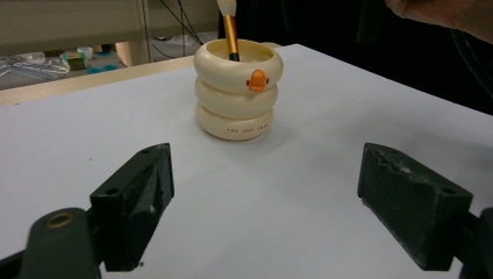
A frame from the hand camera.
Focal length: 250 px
the cup seen at 236,92 physical width (centimetres) ... 9.5
